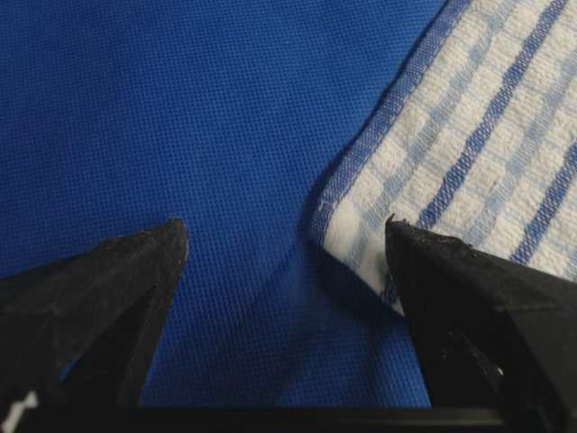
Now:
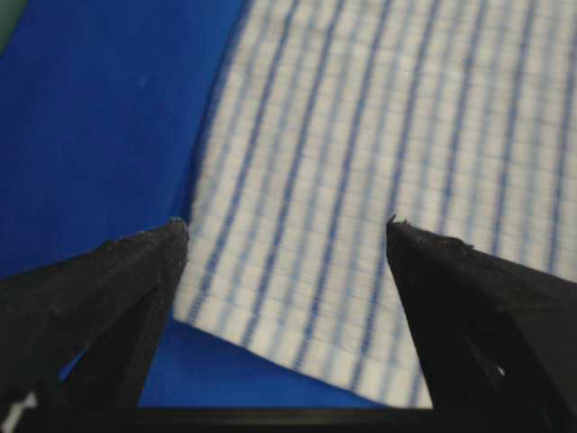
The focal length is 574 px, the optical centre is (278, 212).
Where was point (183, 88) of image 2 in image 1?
out of view
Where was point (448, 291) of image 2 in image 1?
on the gripper
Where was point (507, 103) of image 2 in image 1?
out of view
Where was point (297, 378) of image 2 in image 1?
out of view
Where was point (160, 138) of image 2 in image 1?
out of view
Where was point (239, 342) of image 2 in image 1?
hidden
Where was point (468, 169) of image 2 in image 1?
out of view
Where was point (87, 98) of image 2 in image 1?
out of view
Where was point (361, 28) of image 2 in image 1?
out of view
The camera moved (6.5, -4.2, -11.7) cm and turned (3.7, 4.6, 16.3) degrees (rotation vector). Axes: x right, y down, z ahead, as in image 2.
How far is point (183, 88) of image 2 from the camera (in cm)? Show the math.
Match in image 1: out of view, so can't triangulate
Depth: about 31.2 cm
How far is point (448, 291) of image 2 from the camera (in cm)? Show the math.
Match in image 1: it moves with the camera, so can't triangulate
Depth: about 11.4 cm
